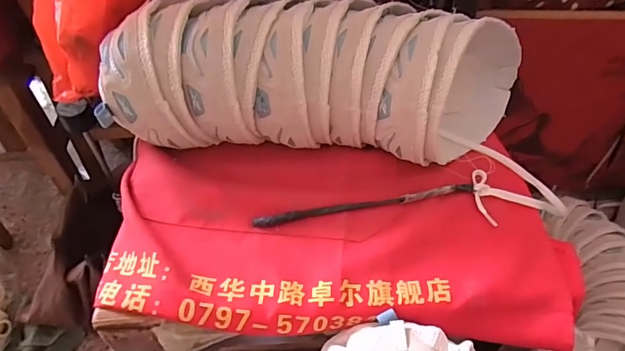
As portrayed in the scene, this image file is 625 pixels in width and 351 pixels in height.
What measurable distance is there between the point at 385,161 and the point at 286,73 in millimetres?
153

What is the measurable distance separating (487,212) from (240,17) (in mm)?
311

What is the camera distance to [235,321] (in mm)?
353

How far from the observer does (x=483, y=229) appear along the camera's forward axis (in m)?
0.408

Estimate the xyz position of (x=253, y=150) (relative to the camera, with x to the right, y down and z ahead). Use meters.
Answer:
(-0.067, -0.029, 0.480)

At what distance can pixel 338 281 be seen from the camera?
371 millimetres

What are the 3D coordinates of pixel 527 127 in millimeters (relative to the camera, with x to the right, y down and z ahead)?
(374, -84, 716)

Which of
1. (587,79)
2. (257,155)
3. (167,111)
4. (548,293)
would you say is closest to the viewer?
(548,293)

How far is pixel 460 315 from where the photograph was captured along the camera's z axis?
1.187ft

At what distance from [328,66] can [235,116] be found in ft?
0.340

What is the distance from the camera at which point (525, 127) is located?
710mm

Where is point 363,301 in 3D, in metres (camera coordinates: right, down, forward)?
(0.045, 0.110, 0.366)

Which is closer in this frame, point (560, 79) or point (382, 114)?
point (382, 114)

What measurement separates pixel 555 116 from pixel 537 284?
52.7cm

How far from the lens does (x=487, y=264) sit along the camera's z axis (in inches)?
14.98

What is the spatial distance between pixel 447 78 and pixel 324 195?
172 mm

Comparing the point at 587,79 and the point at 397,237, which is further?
the point at 587,79

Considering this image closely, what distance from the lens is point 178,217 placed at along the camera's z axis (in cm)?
41.7

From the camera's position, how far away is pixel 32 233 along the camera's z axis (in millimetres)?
963

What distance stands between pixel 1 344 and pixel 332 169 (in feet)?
2.255

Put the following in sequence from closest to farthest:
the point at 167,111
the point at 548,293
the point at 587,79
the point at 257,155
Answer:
the point at 548,293 < the point at 167,111 < the point at 257,155 < the point at 587,79

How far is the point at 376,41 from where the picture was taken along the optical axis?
38.9cm

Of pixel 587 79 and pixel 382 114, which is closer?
pixel 382 114
